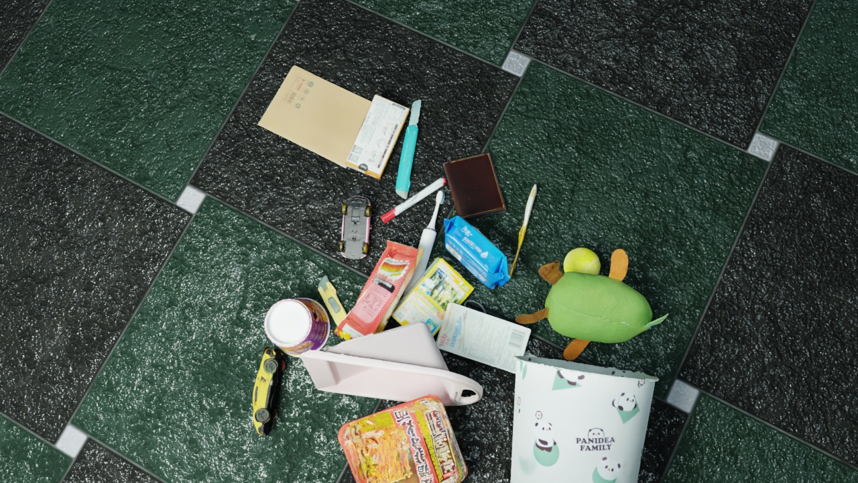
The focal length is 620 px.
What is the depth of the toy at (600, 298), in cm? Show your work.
Edge pixels: (515, 320), (667, 314)
Real span across the view ≈ 26.5 cm
Span in pixels = √((667 - 515)² + (320 - 314)²) = 152 px
Depth = focal length × real span / span in pixels = 620 × 26.5 / 152 = 108.1 cm
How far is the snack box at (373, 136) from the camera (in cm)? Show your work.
Edge pixels: (392, 101), (361, 172)
Real span across the view ≈ 15.3 cm
Span in pixels = √((392 - 361)² + (172 - 101)²) = 77 px
Depth = focal length × real span / span in pixels = 620 × 15.3 / 77 = 123.2 cm
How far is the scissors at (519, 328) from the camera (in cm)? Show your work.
Edge pixels: (462, 303), (528, 340)
Real span across the view ≈ 13.8 cm
Span in pixels = √((528 - 462)² + (340 - 303)²) = 76 px
Depth = focal length × real span / span in pixels = 620 × 13.8 / 76 = 112.6 cm
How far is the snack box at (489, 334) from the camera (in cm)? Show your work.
Edge pixels: (440, 325), (524, 353)
Real span across the view ≈ 15.8 cm
Span in pixels = √((524 - 440)² + (353 - 325)²) = 89 px
Depth = focal length × real span / span in pixels = 620 × 15.8 / 89 = 110.1 cm
